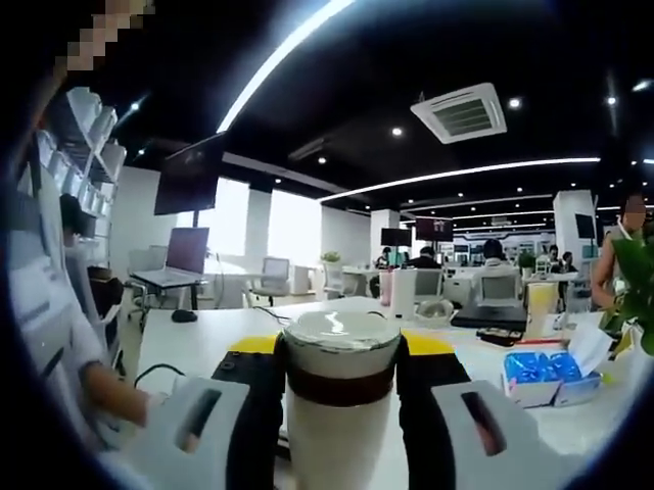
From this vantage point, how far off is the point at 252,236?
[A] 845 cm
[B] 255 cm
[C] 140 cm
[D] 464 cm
D
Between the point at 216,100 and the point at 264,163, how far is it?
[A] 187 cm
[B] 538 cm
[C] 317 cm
A
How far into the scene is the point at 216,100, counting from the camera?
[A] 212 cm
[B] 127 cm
A
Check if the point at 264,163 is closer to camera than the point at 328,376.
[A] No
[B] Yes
A
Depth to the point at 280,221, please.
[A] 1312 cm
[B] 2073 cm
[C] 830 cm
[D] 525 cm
D
